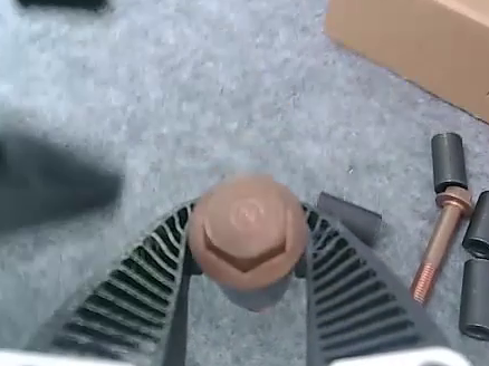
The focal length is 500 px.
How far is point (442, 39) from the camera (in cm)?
29.6
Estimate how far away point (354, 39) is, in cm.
34.1
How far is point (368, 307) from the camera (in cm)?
9.2
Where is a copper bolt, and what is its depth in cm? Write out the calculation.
Pixel: (246, 225)
Edges: (204, 194), (291, 270)
Span in the image = √((291 − 204)² + (270 − 194)²) = 116 px
Real span ≈ 2.5 cm
Distance from the camera = focal length × real span / span in the image = 500 × 2.5 / 116 = 10.8 cm
